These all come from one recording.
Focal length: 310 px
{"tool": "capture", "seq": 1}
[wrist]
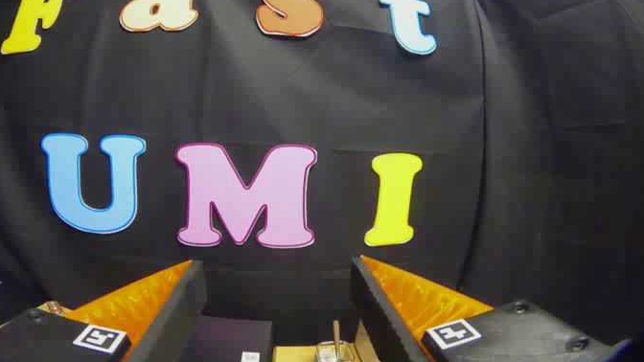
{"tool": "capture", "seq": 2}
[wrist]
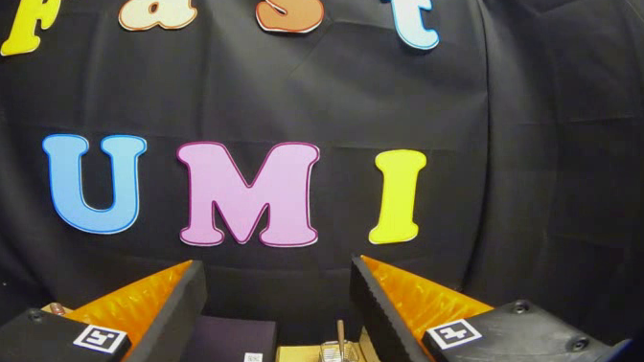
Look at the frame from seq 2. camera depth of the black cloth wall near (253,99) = 28.5 in.
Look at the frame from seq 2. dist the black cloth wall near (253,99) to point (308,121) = 5.9 in.
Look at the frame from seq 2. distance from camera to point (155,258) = 28.4 in.
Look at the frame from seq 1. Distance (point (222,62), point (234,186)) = 14.4 in.
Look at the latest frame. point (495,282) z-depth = 35.6 in.
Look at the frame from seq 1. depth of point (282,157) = 30.0 in.
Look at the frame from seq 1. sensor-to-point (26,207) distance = 24.0 in.
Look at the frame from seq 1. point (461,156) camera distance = 35.1 in.
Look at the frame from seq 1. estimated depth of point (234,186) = 29.3 in.
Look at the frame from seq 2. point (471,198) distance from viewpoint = 35.4 in.
